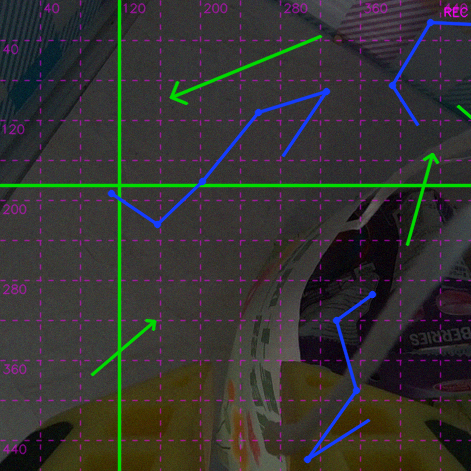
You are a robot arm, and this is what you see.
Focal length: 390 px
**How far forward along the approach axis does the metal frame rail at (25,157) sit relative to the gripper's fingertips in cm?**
approx. 29.8 centimetres

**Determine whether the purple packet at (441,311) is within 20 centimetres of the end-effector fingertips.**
yes

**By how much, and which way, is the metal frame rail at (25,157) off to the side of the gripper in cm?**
left by 21.2 centimetres

